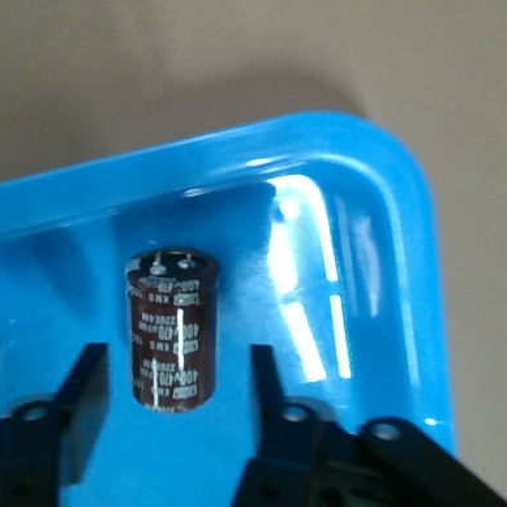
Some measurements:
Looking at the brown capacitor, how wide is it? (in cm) around 2.5 cm
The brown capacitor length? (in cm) around 4.9 cm
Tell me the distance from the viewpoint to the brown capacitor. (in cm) around 14.4 cm
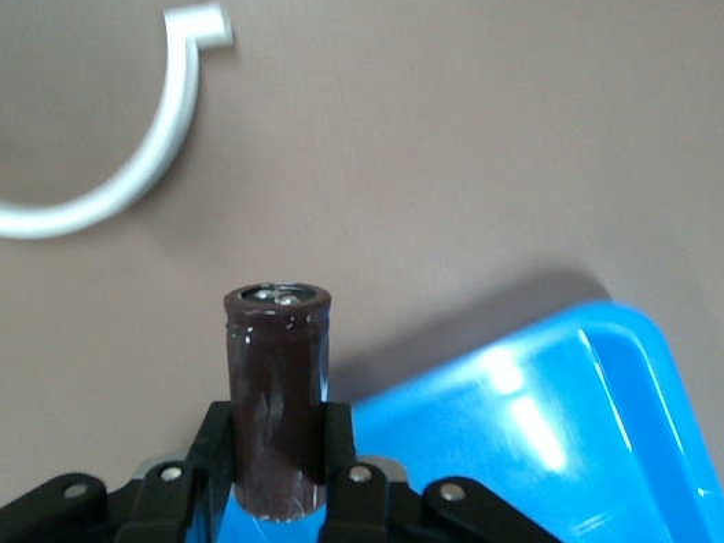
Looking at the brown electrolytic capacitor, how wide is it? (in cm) around 2.6 cm
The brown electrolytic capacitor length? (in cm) around 6.6 cm
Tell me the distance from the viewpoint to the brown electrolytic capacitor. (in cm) around 14.3 cm
